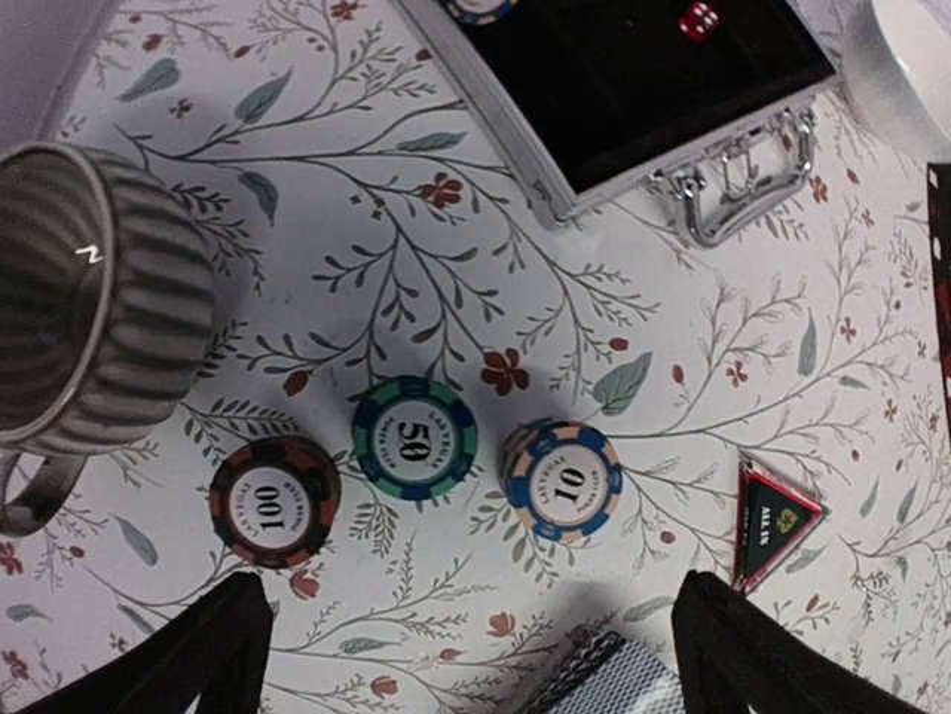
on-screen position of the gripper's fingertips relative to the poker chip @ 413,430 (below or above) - Below
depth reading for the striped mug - 4 inches
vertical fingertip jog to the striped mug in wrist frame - Up by 2 inches
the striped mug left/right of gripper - Left
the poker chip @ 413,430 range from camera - 6 inches
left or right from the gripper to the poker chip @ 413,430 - Left
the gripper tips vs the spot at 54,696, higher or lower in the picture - Higher
